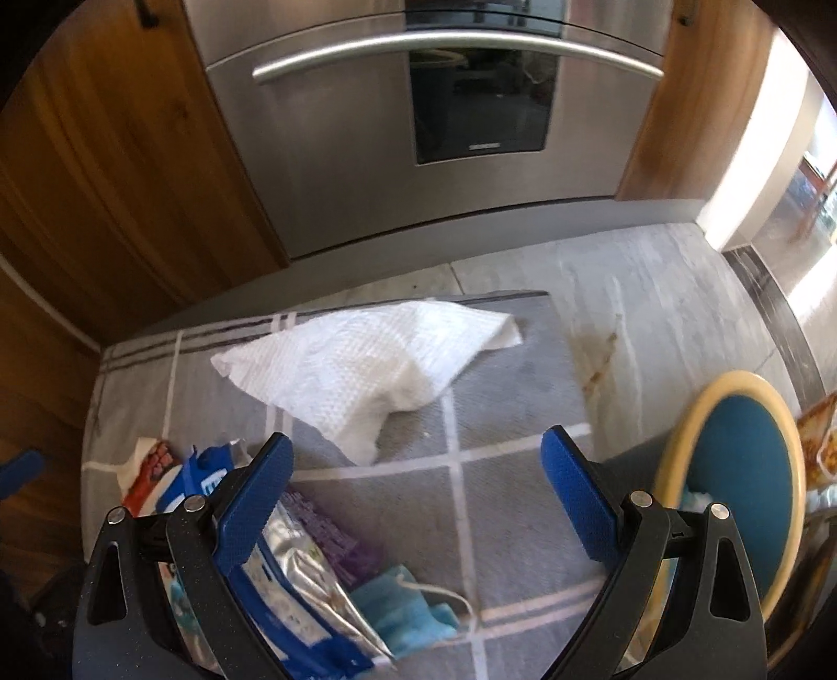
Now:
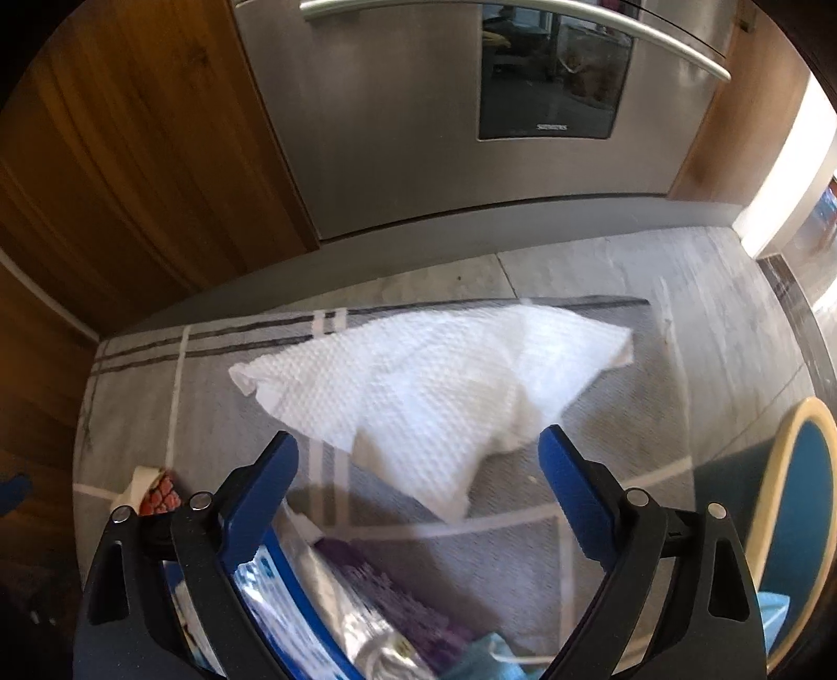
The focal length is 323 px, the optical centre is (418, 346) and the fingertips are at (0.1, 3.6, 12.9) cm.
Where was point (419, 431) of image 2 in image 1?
[325, 387]
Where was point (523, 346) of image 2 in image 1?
[415, 331]
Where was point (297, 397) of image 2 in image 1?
[257, 375]
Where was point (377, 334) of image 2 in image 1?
[313, 328]
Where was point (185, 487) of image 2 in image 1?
[177, 451]
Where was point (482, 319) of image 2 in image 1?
[380, 313]
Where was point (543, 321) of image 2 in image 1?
[431, 312]
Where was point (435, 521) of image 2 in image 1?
[351, 465]
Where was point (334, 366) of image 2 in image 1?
[284, 352]
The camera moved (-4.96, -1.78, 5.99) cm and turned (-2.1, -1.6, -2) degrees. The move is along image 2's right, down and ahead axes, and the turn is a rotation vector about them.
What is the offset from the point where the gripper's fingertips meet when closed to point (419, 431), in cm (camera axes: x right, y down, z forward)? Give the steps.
Match in image 1: (325, 387)
Lens distortion: small
Without the rotation = (325, 387) rotated by (2.1, 1.6, 2) degrees = (334, 372)
Shift in x = 334 - 419 = -85 px
Pixels from centre = 334 - 418 = -84 px
Depth = (focal length * move right - pixels from centre * move ahead) / shift = (323 * (-4.96) - (-84) * 5.99) / (-85) = (-1602.08 - (-503.16)) / (-85) = -1098.92 / (-85) = 12.9 cm
Right of the camera = (x - centre x) * depth / focal length = (419 - 418) * 12.9 / 323 = 0.0 cm
Down from the camera = (y - centre y) * depth / focal length = (431 - 346) * 12.9 / 323 = 3.4 cm
Offset = (right, down, depth) - fingertips = (0.0, 3.4, 12.9) - (0.1, 3.6, 12.9) = (-0.1, -0.2, 0.0) cm
Is that point where the fingertips would close? yes
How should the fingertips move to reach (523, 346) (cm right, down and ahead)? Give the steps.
Match in image 1: (415, 331)
Lens distortion: small
Without the rotation = (415, 331) rotated by (2.1, 1.6, 2) degrees = (425, 319)
Shift in x = 425 - 523 = -98 px
Pixels from centre = 425 - 418 = 7 px
Depth = (focal length * move right - pixels from centre * move ahead) / shift = (323 * (-4.96) - 7 * 5.99) / (-98) = (-1602.08 - 41.93) / (-98) = -1644.01 / (-98) = 16.8 cm
Right of the camera ≈ 5.7 cm
Down from the camera ≈ 0.0 cm
Offset = (right, down, depth) - fingertips = (5.7, 0.0, 16.8) - (0.1, 3.6, 12.9) = (5.6, -3.6, 3.9) cm
Is that point where the fingertips would close? no
